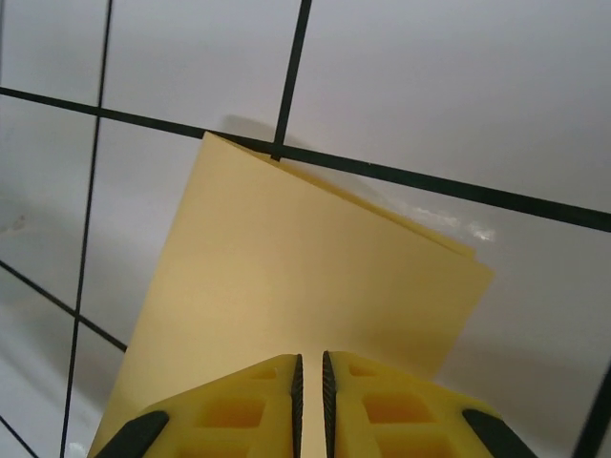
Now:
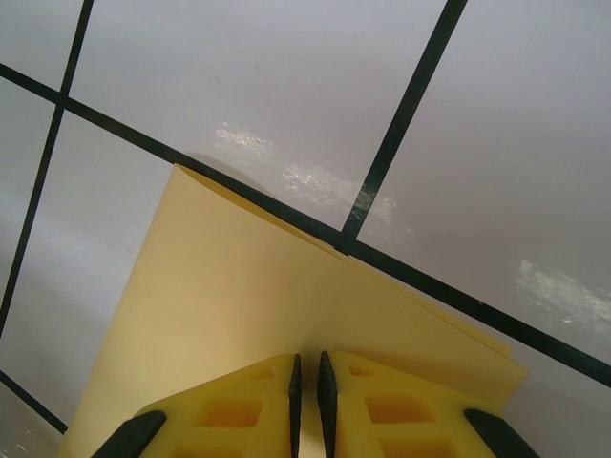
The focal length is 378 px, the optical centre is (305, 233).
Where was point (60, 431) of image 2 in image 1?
[121, 350]
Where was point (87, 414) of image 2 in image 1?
[135, 331]
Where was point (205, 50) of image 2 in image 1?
[174, 48]
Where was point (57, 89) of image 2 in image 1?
[93, 104]
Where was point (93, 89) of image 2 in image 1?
[114, 97]
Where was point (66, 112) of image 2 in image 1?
[103, 119]
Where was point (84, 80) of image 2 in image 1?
[109, 93]
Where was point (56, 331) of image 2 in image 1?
[111, 274]
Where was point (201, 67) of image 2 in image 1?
[173, 60]
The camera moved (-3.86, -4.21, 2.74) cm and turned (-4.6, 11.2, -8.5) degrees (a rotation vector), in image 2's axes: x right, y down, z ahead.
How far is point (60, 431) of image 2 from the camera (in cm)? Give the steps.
Match in image 1: (121, 350)
Lens distortion: small
Without the rotation = (121, 350) rotated by (4.6, -11.2, 8.5) degrees = (8, 293)
Parallax in y = 293 - 431 = -138 px
Pixels from centre = 293 - 233 = 60 px
Depth = (focal length * move down - pixels from centre * move ahead) / parallax = (378 * (-4.21) - 60 * 2.74) / (-138) = (-1591.38 - 164.4) / (-138) = -1755.78 / (-138) = 12.7 cm
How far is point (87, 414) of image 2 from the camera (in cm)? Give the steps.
Match in image 1: (135, 331)
Lens distortion: small
Without the rotation = (135, 331) rotated by (4.6, -11.2, 8.5) degrees = (28, 274)
Parallax in y = 274 - 414 = -140 px
Pixels from centre = 274 - 233 = 41 px
Depth = (focal length * move down - pixels from centre * move ahead) / parallax = (378 * (-4.21) - 41 * 2.74) / (-140) = (-1591.38 - 112.34) / (-140) = -1703.72 / (-140) = 12.2 cm
